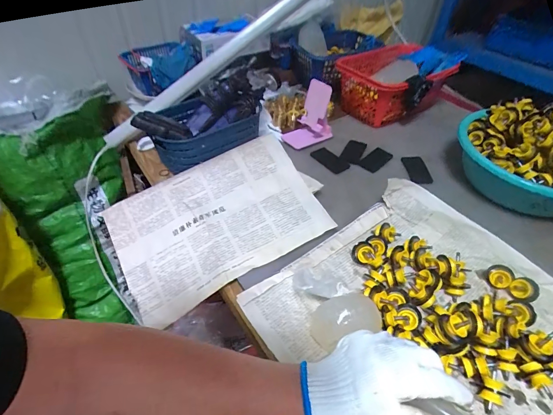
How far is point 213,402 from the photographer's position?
0.970 feet

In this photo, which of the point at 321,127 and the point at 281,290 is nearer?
the point at 281,290

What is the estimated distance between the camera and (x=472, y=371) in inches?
14.27

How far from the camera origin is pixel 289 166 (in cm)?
56.0

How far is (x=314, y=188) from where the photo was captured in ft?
1.83

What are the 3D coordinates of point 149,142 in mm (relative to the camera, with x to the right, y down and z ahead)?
(-272, -139, 680)

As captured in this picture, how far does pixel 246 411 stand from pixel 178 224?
302 mm

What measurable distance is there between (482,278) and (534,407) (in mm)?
167

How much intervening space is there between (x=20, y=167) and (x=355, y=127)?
27.71 inches

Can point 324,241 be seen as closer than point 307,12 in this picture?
Yes

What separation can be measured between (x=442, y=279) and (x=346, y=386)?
0.23 m

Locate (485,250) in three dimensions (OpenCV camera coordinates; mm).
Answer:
(325, 67, 492)

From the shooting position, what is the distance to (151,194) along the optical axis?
0.54 m

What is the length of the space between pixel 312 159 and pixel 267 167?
5.56 inches

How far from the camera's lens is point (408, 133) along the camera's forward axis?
2.426 feet

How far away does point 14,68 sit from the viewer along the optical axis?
705 mm

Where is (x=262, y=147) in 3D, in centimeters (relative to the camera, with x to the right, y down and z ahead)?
(-2.5, -11.1, 58.4)

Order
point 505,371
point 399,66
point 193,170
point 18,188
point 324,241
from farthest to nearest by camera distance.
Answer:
1. point 399,66
2. point 18,188
3. point 193,170
4. point 324,241
5. point 505,371

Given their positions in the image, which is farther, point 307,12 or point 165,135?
point 307,12

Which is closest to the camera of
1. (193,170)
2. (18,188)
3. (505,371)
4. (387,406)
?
(387,406)

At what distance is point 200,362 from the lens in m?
0.31

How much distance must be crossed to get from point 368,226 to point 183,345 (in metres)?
0.34

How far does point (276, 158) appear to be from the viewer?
1.872 feet
